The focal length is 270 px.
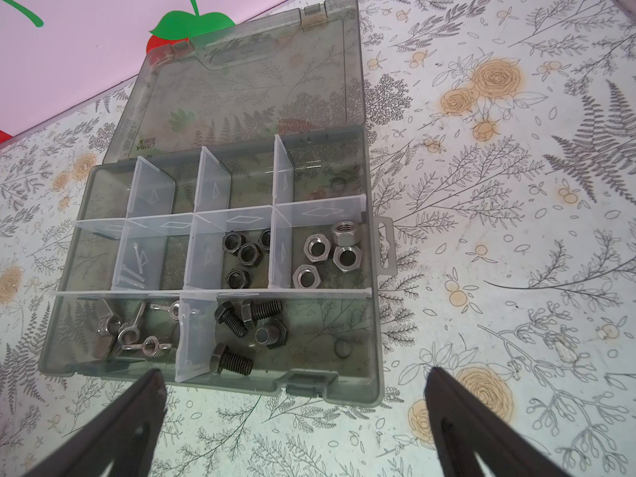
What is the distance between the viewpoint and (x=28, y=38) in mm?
326

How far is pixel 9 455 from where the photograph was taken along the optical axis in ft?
0.844

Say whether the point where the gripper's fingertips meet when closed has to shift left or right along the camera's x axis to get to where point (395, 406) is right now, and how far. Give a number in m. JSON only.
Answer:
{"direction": "right", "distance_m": 0.066}

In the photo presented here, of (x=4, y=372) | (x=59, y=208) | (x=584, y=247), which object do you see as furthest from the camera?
(x=59, y=208)

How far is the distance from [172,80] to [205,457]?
425 mm

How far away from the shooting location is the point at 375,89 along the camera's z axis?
296 mm

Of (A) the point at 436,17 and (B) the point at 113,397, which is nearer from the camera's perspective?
(B) the point at 113,397

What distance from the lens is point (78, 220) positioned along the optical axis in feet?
0.850

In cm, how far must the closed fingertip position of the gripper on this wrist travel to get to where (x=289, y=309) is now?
15.2

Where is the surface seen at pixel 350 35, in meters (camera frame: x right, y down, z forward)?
(0.037, -0.224, 0.318)

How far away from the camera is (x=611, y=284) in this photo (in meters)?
0.213

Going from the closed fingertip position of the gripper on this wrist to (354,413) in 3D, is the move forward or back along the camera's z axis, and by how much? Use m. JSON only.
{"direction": "forward", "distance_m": 0.122}

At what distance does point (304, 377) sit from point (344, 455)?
0.221ft

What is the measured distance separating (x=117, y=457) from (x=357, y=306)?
18.8cm

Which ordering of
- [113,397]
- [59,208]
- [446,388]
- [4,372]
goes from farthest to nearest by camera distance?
[59,208] → [4,372] → [113,397] → [446,388]

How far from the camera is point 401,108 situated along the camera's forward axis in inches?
11.17

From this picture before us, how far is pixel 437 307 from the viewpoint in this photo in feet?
0.749

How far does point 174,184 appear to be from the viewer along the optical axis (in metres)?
0.305

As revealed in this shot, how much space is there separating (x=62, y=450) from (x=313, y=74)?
34.9 centimetres

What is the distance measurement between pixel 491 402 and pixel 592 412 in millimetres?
58

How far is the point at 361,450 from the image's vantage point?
0.691ft

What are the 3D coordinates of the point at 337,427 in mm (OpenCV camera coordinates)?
(14, 140, 217)

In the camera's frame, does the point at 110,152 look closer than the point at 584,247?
No

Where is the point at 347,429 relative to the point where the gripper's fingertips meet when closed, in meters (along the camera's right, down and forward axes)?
(0.030, 0.091, 0.120)

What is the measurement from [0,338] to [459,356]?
1.667ft

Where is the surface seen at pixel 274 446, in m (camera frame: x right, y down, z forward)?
(-0.037, 0.160, 0.220)

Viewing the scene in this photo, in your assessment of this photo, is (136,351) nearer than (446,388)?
No
